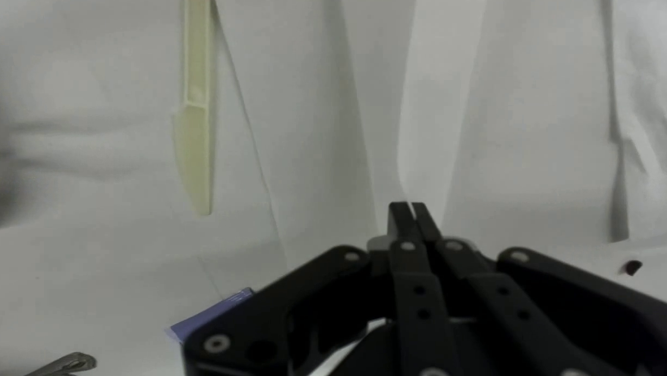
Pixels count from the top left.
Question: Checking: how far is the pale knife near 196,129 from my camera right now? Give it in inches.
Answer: It's about 7.9 inches away.

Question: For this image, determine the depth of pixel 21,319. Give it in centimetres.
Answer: Around 28.4 centimetres.

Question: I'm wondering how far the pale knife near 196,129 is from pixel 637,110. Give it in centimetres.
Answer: Roughly 21.3 centimetres.

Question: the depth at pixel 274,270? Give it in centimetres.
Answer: Looks like 25.3 centimetres.

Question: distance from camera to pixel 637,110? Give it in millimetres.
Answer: That's 189 millimetres.

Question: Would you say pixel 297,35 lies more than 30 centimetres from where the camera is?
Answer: no

